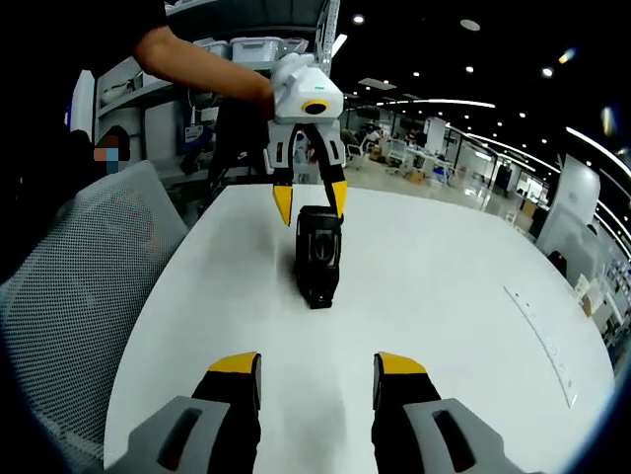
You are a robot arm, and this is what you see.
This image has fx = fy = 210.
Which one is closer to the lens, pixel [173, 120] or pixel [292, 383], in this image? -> Pixel [292, 383]
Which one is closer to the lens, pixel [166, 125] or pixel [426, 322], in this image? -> Pixel [426, 322]
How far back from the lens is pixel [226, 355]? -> 157 mm
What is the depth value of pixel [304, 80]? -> 162 mm
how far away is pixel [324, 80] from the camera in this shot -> 168 mm
